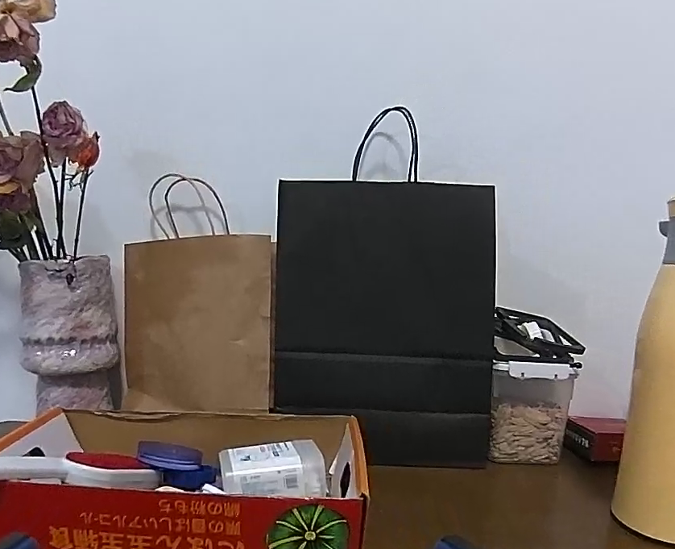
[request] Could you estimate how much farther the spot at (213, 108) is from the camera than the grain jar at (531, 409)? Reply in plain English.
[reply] The gap is 11.3cm.
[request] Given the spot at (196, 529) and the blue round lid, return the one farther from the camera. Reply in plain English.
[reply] The blue round lid is the farther one.
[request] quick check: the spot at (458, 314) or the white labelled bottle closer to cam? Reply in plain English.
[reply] The white labelled bottle.
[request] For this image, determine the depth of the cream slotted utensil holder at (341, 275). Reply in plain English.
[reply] I don't see any cream slotted utensil holder in this image.
